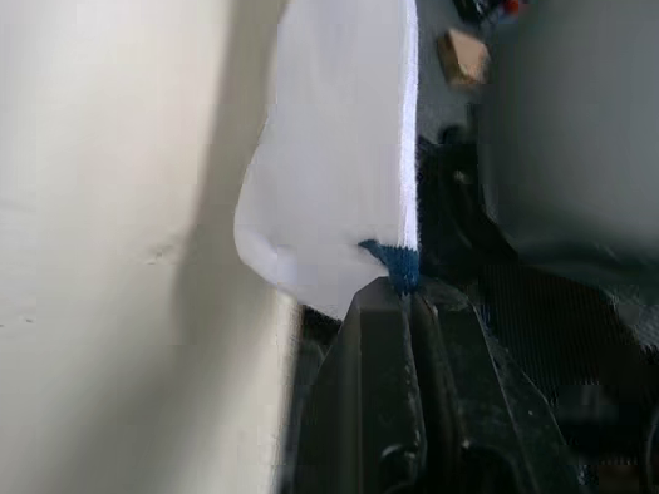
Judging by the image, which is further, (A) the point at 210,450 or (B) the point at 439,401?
(A) the point at 210,450

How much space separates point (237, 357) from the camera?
14.1 centimetres

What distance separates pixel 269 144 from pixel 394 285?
64 millimetres

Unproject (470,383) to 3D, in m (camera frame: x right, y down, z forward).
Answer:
(0.018, 0.017, 0.061)

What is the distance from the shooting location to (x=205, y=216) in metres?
0.150

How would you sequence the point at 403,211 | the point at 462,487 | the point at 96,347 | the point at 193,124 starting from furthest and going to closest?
1. the point at 193,124
2. the point at 96,347
3. the point at 403,211
4. the point at 462,487

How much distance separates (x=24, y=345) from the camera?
0.114 metres

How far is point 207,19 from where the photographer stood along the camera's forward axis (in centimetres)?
17.5

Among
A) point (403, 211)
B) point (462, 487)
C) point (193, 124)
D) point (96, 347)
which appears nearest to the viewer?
point (462, 487)

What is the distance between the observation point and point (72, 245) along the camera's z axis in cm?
12.5

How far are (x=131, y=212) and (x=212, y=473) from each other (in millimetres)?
72

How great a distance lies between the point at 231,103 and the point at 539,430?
0.145 metres

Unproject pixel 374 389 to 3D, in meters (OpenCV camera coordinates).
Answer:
(0.006, 0.018, 0.061)

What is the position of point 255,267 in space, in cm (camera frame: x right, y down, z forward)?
(-1.8, 0.5, 12.2)

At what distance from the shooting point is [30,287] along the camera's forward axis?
4.64 inches

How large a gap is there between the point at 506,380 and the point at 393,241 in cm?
3.7

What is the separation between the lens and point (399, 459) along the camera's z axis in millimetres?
56

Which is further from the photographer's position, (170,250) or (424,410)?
(170,250)

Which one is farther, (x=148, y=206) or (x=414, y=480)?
(x=148, y=206)

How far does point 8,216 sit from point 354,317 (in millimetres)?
93

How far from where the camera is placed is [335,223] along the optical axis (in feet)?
0.357

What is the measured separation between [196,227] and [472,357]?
10.2 cm

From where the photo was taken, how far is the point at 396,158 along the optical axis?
97 millimetres
